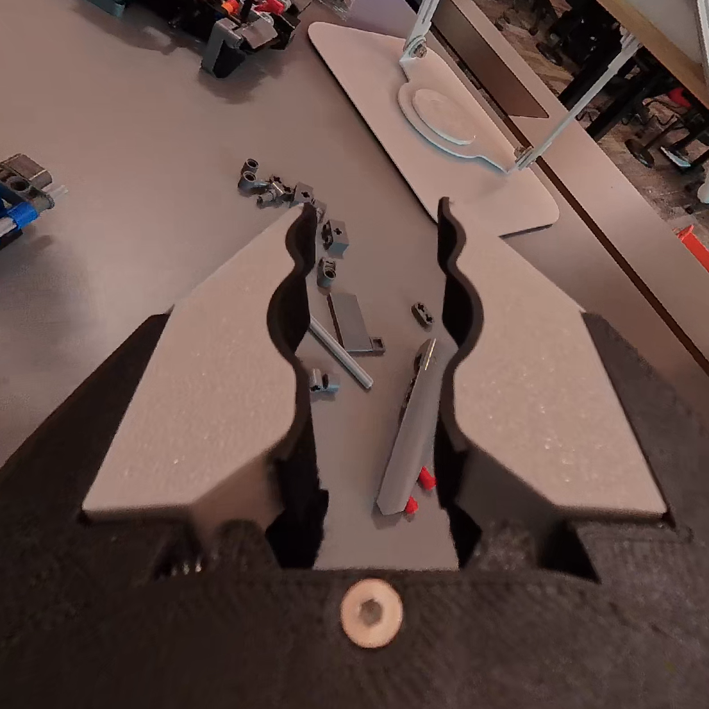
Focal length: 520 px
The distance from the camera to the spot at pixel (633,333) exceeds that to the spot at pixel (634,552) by 32.8cm.
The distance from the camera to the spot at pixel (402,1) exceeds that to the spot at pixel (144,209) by 26.8cm.
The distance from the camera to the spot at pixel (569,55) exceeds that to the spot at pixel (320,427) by 325.5cm.
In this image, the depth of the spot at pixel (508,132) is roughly 46.3cm.
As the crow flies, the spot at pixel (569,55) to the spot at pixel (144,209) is 429.8cm.
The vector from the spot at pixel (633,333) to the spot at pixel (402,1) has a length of 41.3cm.
